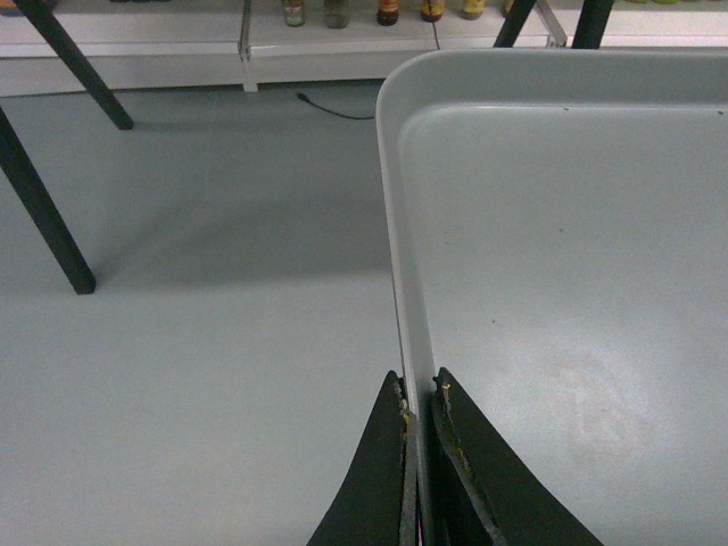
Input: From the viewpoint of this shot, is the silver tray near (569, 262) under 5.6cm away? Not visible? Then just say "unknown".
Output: Nope
